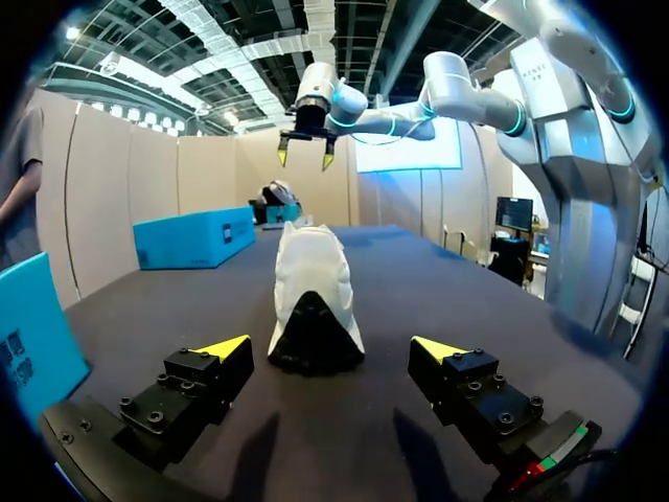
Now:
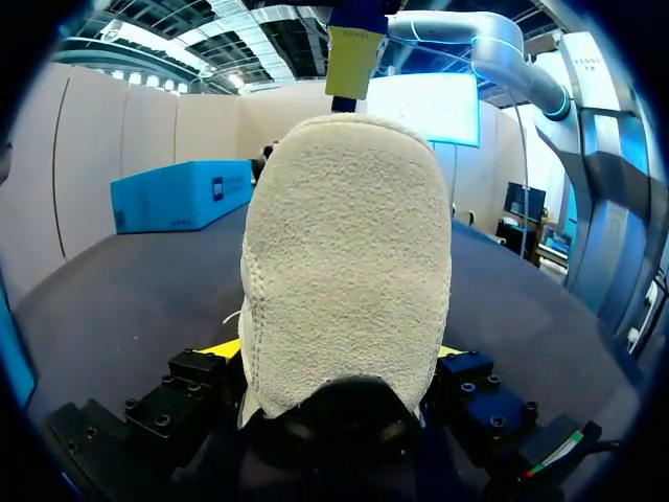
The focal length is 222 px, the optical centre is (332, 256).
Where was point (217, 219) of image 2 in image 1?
[229, 257]
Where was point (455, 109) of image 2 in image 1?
[436, 135]
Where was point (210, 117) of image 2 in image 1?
[209, 159]
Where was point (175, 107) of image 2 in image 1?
[175, 149]
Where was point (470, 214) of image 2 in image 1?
[461, 234]
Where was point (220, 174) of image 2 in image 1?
[228, 220]
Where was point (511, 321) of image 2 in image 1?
[451, 315]
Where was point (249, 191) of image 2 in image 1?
[252, 232]
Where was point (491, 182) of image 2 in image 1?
[479, 200]
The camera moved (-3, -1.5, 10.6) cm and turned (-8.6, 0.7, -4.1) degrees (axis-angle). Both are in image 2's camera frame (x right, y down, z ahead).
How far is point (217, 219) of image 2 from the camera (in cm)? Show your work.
Match in image 1: (229, 257)
Lens distortion: too large to triangulate
Depth ≈ 46.6 cm
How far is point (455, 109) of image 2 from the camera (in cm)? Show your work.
Match in image 1: (436, 135)
Lens distortion: too large to triangulate
Depth ≈ 127.1 cm
